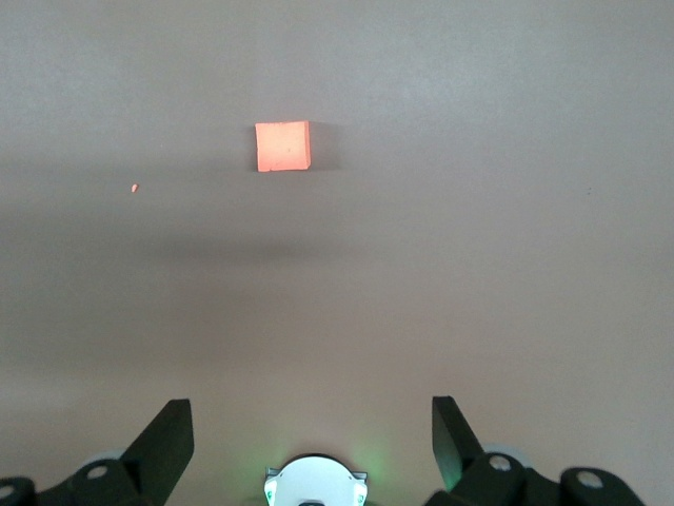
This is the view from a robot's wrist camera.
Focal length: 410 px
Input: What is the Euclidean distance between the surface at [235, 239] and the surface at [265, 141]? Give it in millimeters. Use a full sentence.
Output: The segment joining the surface at [235, 239] and the surface at [265, 141] has a length of 169 millimeters.
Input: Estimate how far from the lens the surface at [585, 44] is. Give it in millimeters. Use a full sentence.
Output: From where the picture was taken, the surface at [585, 44] is about 516 millimeters away.
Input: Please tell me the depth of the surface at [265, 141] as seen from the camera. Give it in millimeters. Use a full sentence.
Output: The distance between the lens and the surface at [265, 141] is 521 millimeters.
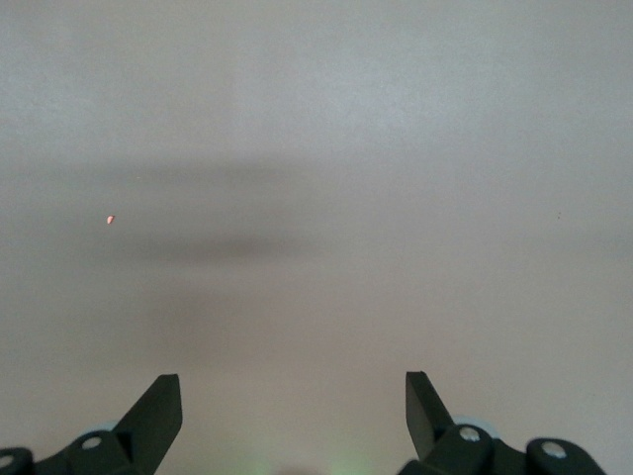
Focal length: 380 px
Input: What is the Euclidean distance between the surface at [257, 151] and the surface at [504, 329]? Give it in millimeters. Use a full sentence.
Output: The segment joining the surface at [257, 151] and the surface at [504, 329] has a length of 472 millimeters.
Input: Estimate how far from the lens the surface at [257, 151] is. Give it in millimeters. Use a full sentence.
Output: From where the picture was taken, the surface at [257, 151] is about 529 millimeters away.
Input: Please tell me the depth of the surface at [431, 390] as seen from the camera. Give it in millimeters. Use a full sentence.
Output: The distance between the lens and the surface at [431, 390] is 131 millimeters.
